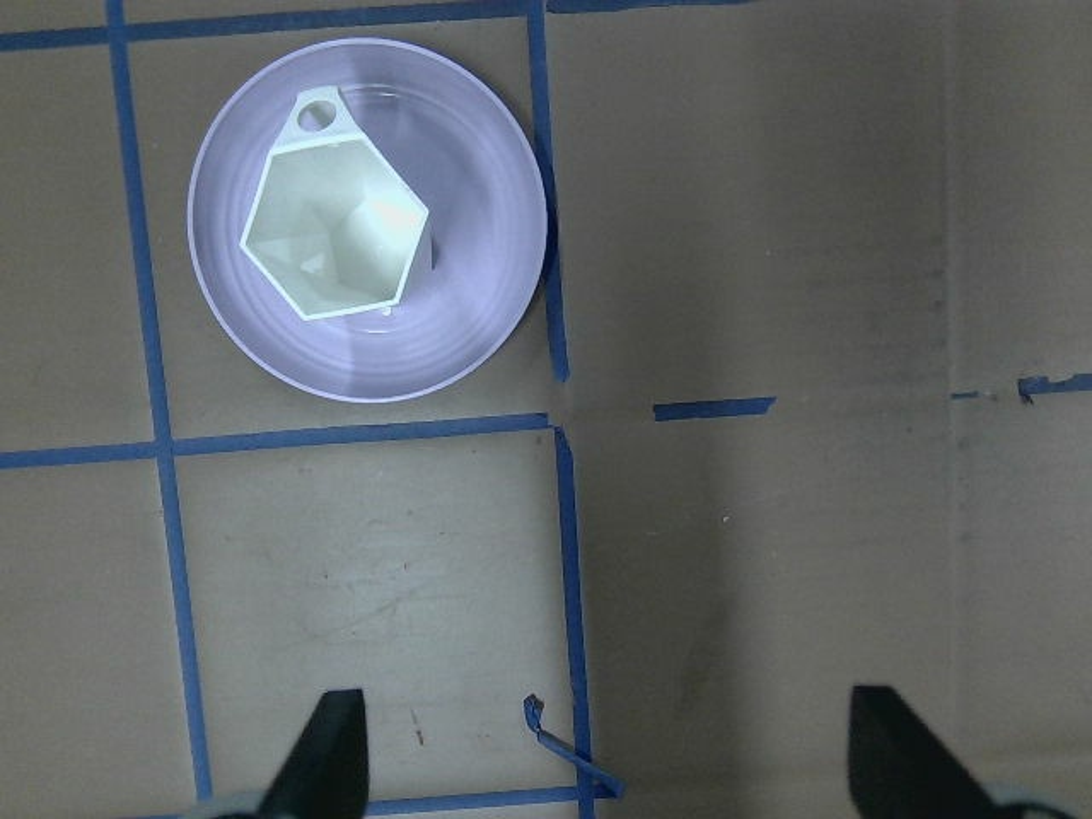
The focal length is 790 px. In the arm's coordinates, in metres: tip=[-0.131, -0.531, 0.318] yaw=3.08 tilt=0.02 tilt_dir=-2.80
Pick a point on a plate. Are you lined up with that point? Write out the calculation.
Plate: at (487, 314)
Where the gripper would land: (563, 454)
Error right in the picture: about -0.044 m
Error up in the picture: about 0.085 m
Picture right, in the arm's axes = (cos(yaw), sin(yaw)) = (cos(3.08), sin(3.08)) = (-0.998, 0.062)
Picture up, in the arm's axes = (-sin(yaw), cos(yaw)) = (-0.062, -0.998)
Move = error right * picture right + error up * picture up = -0.044 * (-0.998, 0.062) + 0.085 * (-0.062, -0.998) = (0.039, -0.088) m
New position = tip + move = (-0.131, -0.531) + (0.039, -0.088) = (-0.092, -0.619) m
Length of the move = sqrt(0.039^2 + (-0.088)^2) = 0.096 m
Lined up (within 0.02 m)? 0.096 >= 0.02, so no
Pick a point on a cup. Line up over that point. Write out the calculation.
Cup: at (333, 231)
Where the gripper would land: (563, 454)
Error right in the picture: about -0.130 m
Error up in the picture: about 0.132 m
Picture right, in the arm's axes = (cos(yaw), sin(yaw)) = (cos(3.08), sin(3.08)) = (-0.998, 0.062)
Picture up, in the arm's axes = (-sin(yaw), cos(yaw)) = (-0.062, -0.998)
Move = error right * picture right + error up * picture up = -0.130 * (-0.998, 0.062) + 0.132 * (-0.062, -0.998) = (0.122, -0.140) m
New position = tip + move = (-0.131, -0.531) + (0.122, -0.140) = (-0.009, -0.671) m
Length of the move = sqrt(0.122^2 + (-0.140)^2) = 0.186 m
Lined up before the move (within 0.02 m)? 0.186 >= 0.02, so no
